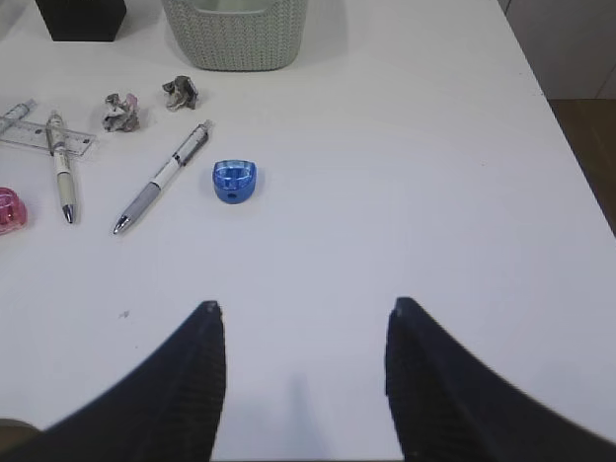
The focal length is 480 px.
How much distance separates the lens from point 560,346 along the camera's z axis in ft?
1.146

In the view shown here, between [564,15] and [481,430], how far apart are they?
5.068ft

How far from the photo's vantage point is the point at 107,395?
3.06 inches

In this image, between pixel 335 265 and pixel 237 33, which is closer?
pixel 335 265

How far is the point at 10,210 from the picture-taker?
1.305ft

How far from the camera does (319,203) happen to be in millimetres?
423

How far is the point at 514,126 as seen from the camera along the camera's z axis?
1.578ft

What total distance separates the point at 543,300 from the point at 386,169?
17.0cm

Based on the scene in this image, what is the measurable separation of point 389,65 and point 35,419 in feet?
1.527

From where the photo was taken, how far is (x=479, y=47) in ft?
1.840

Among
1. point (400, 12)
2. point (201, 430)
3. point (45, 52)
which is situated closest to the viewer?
point (201, 430)

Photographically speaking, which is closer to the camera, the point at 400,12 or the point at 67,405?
the point at 67,405

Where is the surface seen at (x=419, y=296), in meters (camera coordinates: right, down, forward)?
(0.084, 0.050, 0.371)

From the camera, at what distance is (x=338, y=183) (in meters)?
0.437

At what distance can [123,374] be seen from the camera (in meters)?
0.336

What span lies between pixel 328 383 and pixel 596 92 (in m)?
1.586

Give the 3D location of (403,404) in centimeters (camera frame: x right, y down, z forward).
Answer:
(2.0, 3.7, 10.6)

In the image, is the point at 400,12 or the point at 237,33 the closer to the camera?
the point at 237,33

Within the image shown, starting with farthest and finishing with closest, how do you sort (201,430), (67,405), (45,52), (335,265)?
(45,52), (335,265), (67,405), (201,430)

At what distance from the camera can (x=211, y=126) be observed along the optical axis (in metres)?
0.480

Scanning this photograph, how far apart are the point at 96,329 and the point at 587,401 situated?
34.1cm

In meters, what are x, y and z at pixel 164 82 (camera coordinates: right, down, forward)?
(-0.156, -0.161, 0.521)

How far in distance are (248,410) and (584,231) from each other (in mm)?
305
